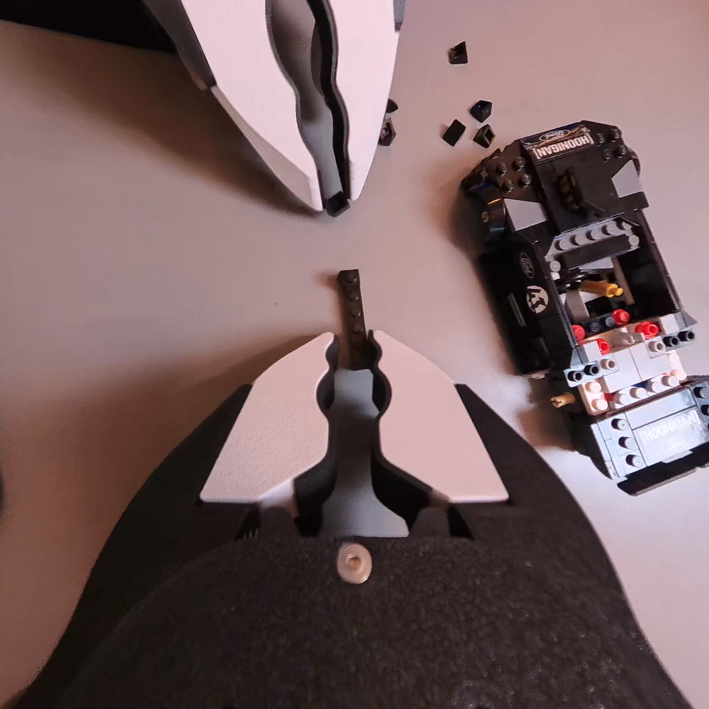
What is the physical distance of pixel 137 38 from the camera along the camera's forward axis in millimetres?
151

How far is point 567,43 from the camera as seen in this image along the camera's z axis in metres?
0.17

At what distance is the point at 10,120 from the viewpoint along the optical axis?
0.15 m

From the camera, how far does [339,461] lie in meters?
0.14

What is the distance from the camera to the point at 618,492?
0.15 meters

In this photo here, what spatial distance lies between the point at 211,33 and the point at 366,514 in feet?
0.62

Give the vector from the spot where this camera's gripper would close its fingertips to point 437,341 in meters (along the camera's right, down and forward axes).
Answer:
(0.043, 0.002, 0.008)

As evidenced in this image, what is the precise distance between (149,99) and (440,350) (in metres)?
0.20

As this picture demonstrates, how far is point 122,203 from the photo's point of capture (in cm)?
14.8

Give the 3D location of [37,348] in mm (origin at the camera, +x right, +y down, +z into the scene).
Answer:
(-149, -3, 140)

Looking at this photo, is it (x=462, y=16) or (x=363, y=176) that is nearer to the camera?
(x=363, y=176)

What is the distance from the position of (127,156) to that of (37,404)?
0.13m

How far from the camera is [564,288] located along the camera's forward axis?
0.491 feet

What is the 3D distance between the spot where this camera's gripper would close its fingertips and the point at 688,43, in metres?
0.26

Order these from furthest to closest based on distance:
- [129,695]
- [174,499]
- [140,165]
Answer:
[140,165]
[174,499]
[129,695]

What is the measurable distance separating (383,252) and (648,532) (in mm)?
196

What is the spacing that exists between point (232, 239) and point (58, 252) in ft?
0.27

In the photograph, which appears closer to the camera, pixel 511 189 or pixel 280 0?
pixel 511 189

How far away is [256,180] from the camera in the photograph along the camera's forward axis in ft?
0.50

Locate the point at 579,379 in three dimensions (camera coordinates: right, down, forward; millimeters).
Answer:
(98, 11, 130)

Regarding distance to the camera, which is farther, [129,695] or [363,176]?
[363,176]

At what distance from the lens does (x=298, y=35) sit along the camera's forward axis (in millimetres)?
160

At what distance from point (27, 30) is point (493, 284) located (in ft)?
0.89

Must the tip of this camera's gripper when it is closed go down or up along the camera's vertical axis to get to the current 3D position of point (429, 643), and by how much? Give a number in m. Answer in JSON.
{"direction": "down", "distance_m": 0.048}

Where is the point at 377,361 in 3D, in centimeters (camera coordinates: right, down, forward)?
(0.8, 0.2, 10.7)

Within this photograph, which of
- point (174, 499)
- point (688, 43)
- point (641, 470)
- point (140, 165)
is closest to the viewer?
point (174, 499)

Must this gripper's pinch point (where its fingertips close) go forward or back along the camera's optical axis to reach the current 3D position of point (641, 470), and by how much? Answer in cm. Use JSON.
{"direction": "back", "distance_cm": 1.9}
